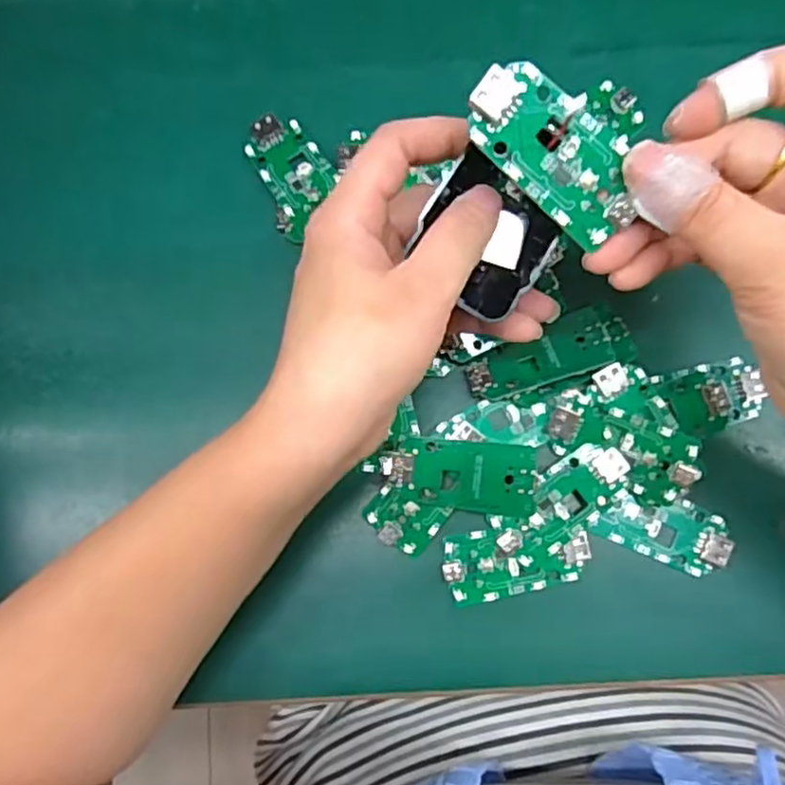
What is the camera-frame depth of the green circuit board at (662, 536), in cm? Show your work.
Opposite edges: (604, 510), (728, 563)
Physical size parallel to the image plane ≈ 6.0 cm
Size in the image = sqrt((728 - 604)^2 + (563 - 510)^2) = 135 px
Focal length ≈ 680 px
Depth = focal length * physical size / size in the image = 680 * 6.0 / 135 = 30.2 cm
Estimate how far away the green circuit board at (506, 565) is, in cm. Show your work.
Opposite edges: (441, 574), (590, 542)
Physical size parallel to the image plane ≈ 6.8 cm
Size in the image = sqrt((590 - 441)^2 + (574 - 542)^2) = 152 px
Depth = focal length * physical size / size in the image = 680 * 6.8 / 152 = 30.4 cm
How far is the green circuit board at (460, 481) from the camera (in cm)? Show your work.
Opposite edges: (390, 470), (535, 480)
Physical size parallel to the image plane ≈ 6.4 cm
Size in the image = sqrt((535 - 390)^2 + (480 - 470)^2) = 145 px
Depth = focal length * physical size / size in the image = 680 * 6.4 / 145 = 30.0 cm
